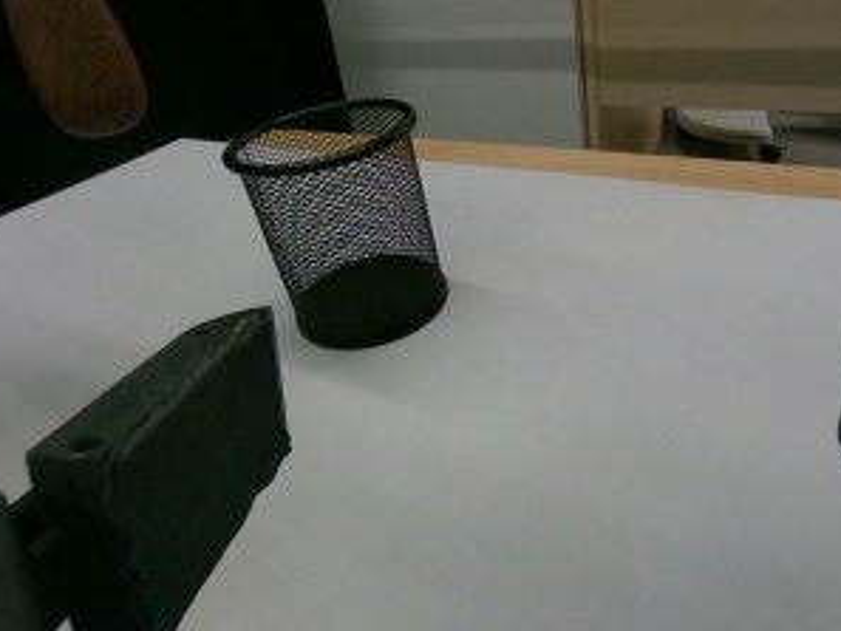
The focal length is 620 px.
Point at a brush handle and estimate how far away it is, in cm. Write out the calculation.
Pixel: (75, 46)
Edges: (19, 57), (113, 17)
Size in the image = sqrt((113 - 19)^2 + (57 - 17)^2) = 102 px
Physical size: about 2.9 cm
Distance from the camera = focal length * physical size / size in the image = 620 * 2.9 / 102 = 17.6 cm
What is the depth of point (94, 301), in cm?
38.2
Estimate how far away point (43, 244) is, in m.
0.466
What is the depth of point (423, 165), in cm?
50.8
